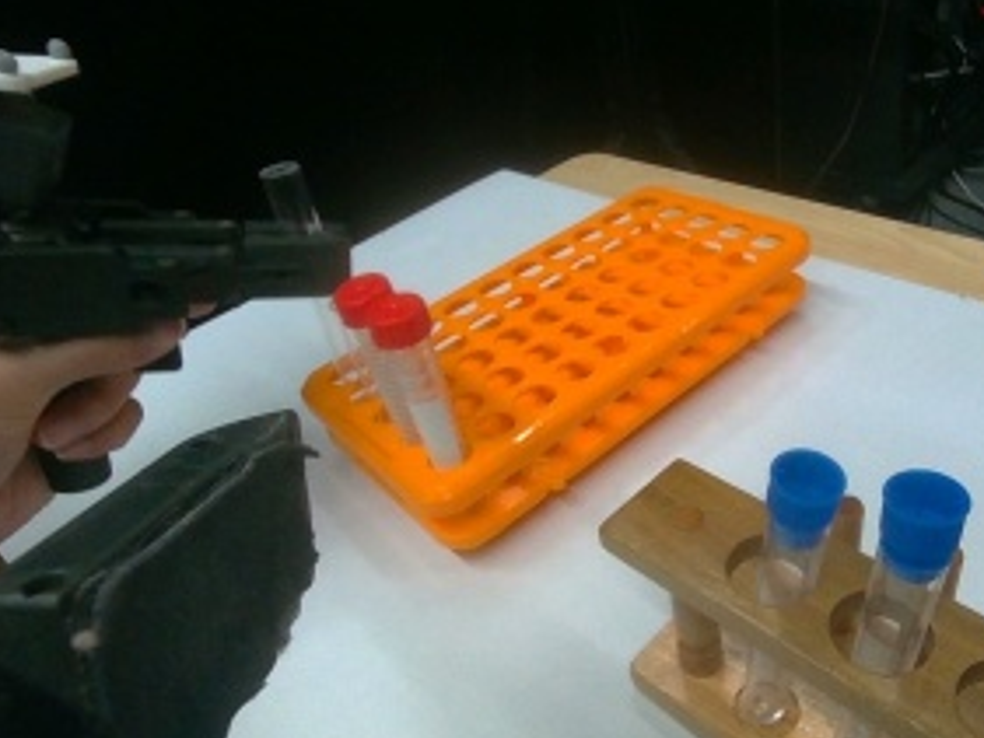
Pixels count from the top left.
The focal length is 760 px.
Question: Which is closer to where the photo was taken from, the orange rack @ <600, 323> or the blue-capped tube @ <807, 477>?
Answer: the blue-capped tube

Question: Let me know the length of the small blue cap @ <926, 498>. A rough figure will do.
Answer: 1 inch

Question: Depth estimate for the small blue cap @ <926, 498>, please. A rough figure will do.
Answer: 6 inches

